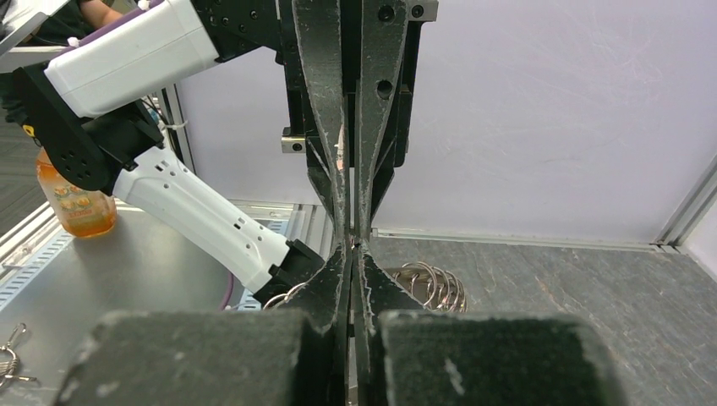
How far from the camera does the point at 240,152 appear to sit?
0.711 meters

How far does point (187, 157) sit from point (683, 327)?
89.1cm

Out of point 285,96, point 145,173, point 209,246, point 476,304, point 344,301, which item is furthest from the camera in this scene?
point 285,96

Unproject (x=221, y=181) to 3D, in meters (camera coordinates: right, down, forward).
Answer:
(-0.279, -0.047, 0.752)

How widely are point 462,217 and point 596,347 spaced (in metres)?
0.776

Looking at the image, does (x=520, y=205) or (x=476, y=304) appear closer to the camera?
(x=476, y=304)

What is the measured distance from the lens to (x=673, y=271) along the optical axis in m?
0.671

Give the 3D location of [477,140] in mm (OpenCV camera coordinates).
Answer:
(223, -117, 676)

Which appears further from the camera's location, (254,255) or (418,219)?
(418,219)

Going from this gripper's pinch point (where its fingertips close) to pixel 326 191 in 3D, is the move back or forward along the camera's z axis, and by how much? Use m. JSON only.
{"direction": "forward", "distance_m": 0.061}

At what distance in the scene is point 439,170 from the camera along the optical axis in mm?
716

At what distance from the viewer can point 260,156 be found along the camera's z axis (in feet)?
2.343

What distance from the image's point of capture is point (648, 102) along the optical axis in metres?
0.621

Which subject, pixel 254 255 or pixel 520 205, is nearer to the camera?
pixel 254 255

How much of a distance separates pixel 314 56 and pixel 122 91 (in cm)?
24.7

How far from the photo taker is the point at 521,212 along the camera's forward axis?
0.767 m

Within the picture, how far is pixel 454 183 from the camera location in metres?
0.733

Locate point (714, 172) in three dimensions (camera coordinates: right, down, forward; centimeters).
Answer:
(66.9, -5.9, 68.0)

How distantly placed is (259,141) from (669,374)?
2.422 feet

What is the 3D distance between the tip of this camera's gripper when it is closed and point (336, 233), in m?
0.019

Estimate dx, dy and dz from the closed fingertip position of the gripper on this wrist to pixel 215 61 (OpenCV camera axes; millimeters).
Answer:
(-110, -129, 137)

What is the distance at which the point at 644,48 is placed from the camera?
1.876 ft

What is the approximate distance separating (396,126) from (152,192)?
300 mm

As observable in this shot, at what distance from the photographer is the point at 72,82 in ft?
1.059

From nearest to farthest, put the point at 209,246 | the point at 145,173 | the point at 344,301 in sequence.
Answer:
1. the point at 344,301
2. the point at 145,173
3. the point at 209,246

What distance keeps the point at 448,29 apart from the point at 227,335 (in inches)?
24.67

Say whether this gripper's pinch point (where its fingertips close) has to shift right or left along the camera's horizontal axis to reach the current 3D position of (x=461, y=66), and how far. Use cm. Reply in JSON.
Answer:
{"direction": "right", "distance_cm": 17.4}
